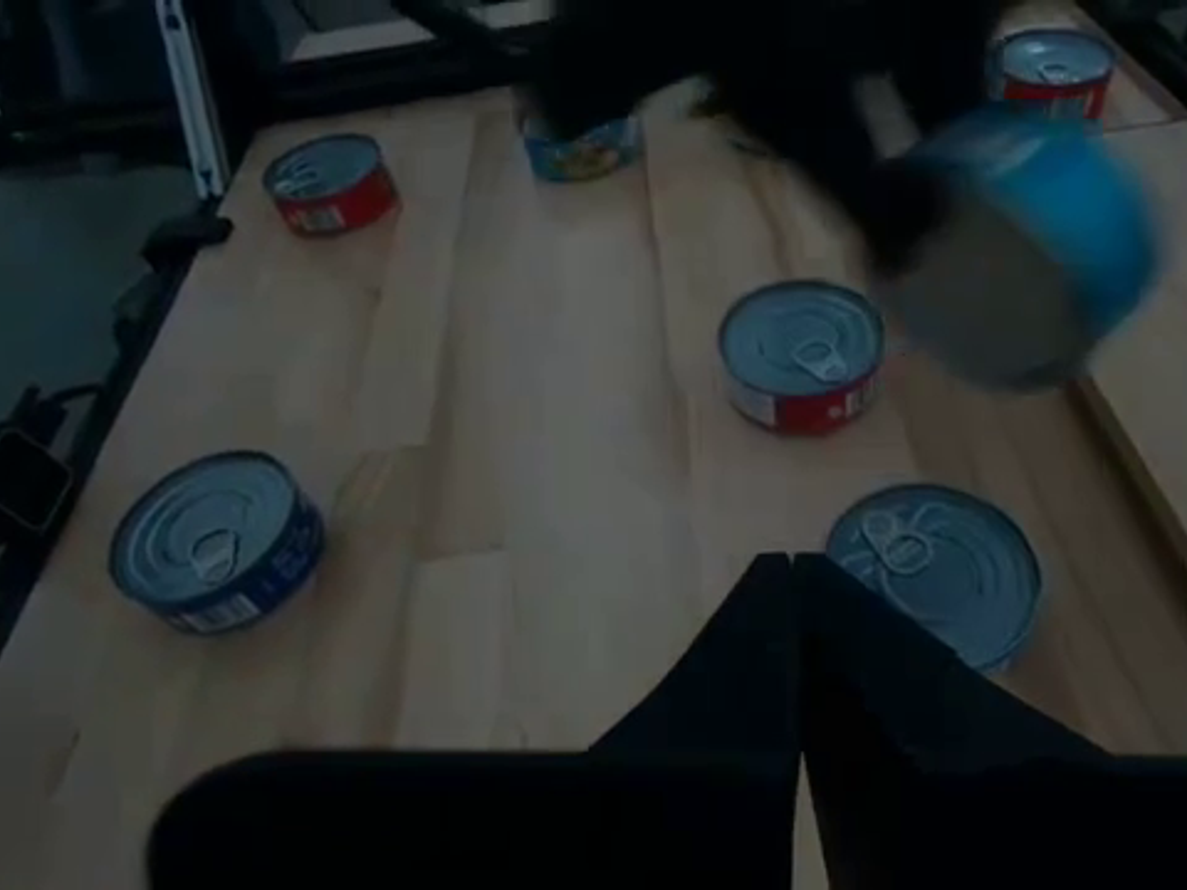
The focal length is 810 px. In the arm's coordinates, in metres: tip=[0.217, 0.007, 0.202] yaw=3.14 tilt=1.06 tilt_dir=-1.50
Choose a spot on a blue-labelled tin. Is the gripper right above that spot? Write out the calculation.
Blue-labelled tin: pixel (1029, 275)
Spot straight below the gripper: below the image
Gap right in the image ≈ 0.067 m
Gap up in the image ≈ 0.115 m
Image right, in the arm's axes = (cos(yaw), sin(yaw)) = (cos(3.14), sin(3.14)) = (-1.000, 0.002)
Image up, in the arm's axes = (-sin(yaw), cos(yaw)) = (-0.002, -1.000)
Move = gap right × image right + gap up × image up = 0.067 × (-1.000, 0.002) + 0.115 × (-0.002, -1.000) = (-0.067, -0.115) m
Goal = tip + move = (0.217, 0.007) + (-0.067, -0.115) = (0.150, -0.108) m
Length of the move = √((-0.067)² + (-0.115)²) = 0.133 m
Lined up (within 0.02 m)? 0.133 ≥ 0.02, so no
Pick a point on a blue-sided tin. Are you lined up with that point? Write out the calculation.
Blue-sided tin: pixel (216, 547)
Spot straight below the gripper: below the image
Gap right in the image ≈ -0.263 m
Gap up in the image ≈ 0.146 m
Image right, in the arm's axes = (cos(yaw), sin(yaw)) = (cos(3.14), sin(3.14)) = (-1.000, 0.002)
Image up, in the arm's axes = (-sin(yaw), cos(yaw)) = (-0.002, -1.000)
Move = gap right × image right + gap up × image up = -0.263 × (-1.000, 0.002) + 0.146 × (-0.002, -1.000) = (0.263, -0.147) m
Goal = tip + move = (0.217, 0.007) + (0.263, -0.147) = (0.480, -0.140) m
Length of the move = √(0.263² + (-0.147)²) = 0.301 m
Lined up (within 0.02 m)? 0.301 ≥ 0.02, so no
